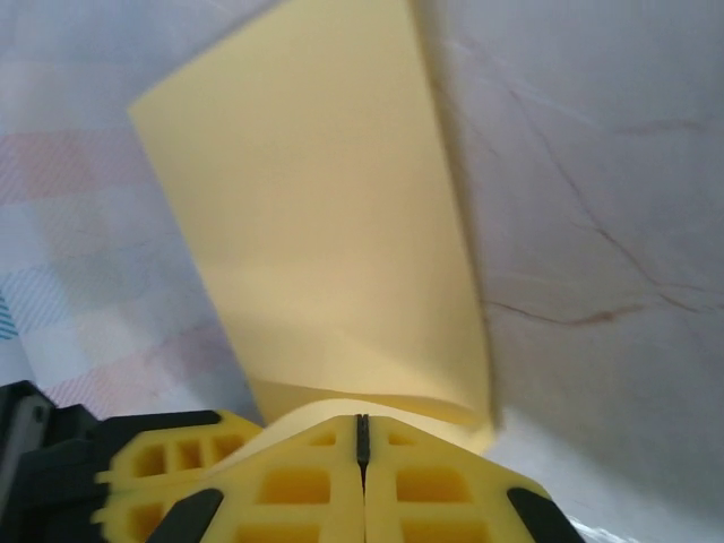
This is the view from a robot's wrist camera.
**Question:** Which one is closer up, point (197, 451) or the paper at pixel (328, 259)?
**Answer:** paper at pixel (328, 259)

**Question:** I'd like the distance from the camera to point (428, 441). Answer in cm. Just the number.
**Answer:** 7.7

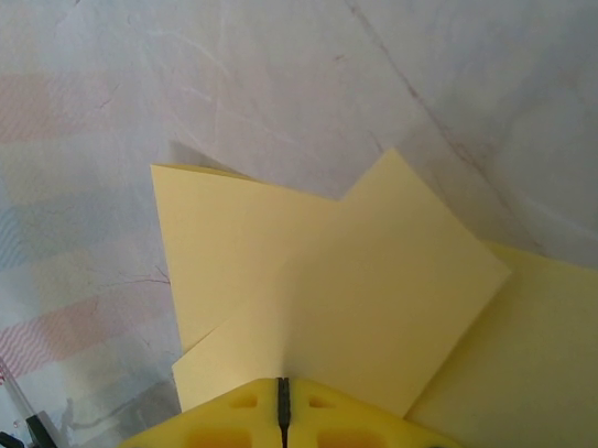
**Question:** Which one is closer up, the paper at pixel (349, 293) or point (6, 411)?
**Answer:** paper at pixel (349, 293)

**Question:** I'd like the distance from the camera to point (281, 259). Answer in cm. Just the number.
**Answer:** 8.2

